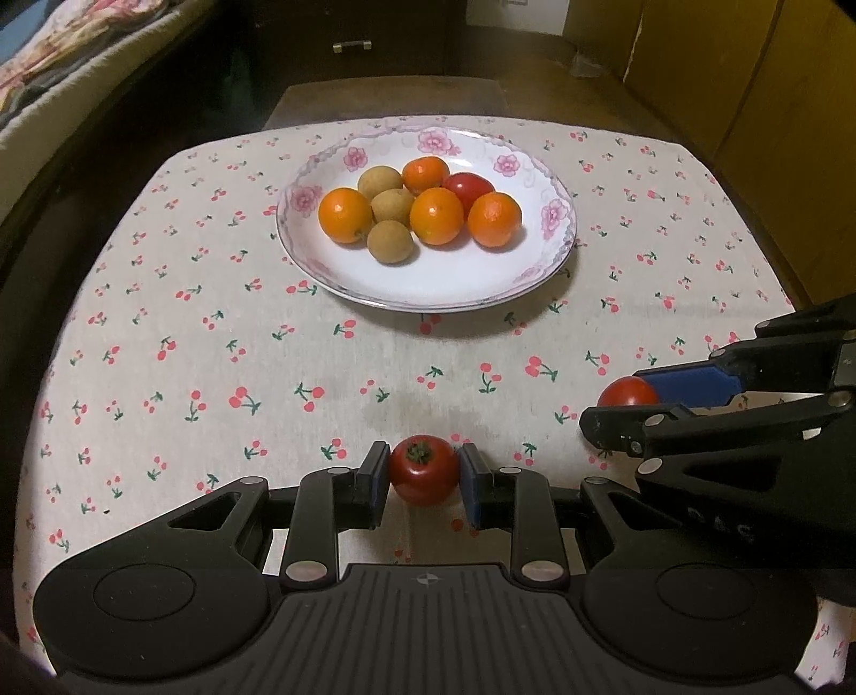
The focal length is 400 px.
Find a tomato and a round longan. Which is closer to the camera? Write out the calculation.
Tomato: at (423, 464), depth ≈ 14.4 cm
Round longan: at (394, 203), depth ≈ 23.5 cm
Depths: 14.4 < 23.5
Closer: tomato
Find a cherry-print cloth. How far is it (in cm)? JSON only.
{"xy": [203, 365], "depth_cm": 20.9}
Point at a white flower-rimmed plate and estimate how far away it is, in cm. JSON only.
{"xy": [459, 276], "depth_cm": 23.8}
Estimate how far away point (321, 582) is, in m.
0.059
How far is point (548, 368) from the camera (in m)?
0.217
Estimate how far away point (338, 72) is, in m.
0.809
